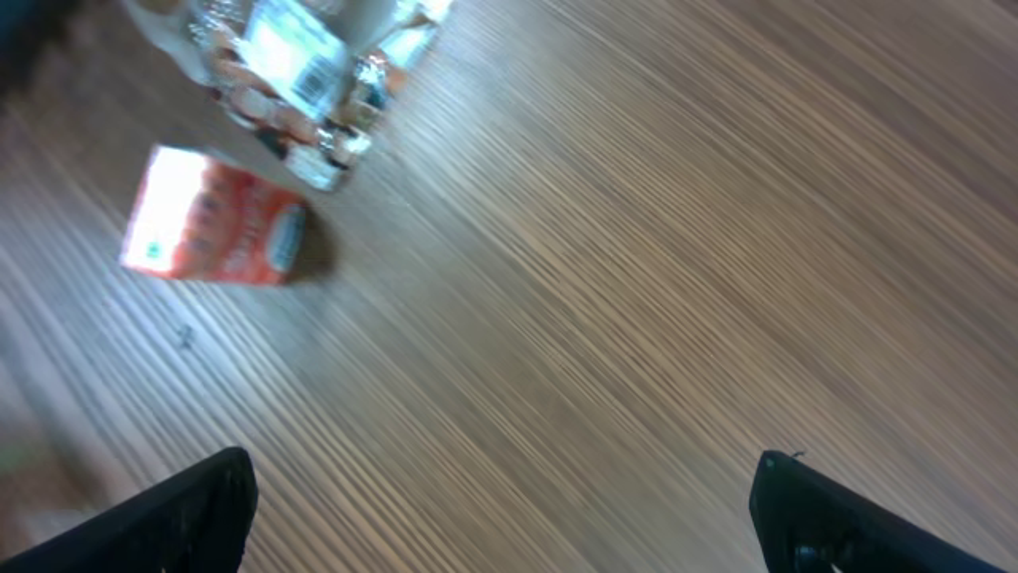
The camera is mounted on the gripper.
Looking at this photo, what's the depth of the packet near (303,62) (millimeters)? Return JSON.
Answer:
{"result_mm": 249}
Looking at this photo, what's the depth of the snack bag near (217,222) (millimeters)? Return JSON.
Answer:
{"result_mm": 215}
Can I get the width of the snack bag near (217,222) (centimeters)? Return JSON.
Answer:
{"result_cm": 4.9}
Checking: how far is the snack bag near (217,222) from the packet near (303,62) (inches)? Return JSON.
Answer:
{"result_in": 3.6}
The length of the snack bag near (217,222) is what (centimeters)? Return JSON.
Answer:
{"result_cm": 7.3}
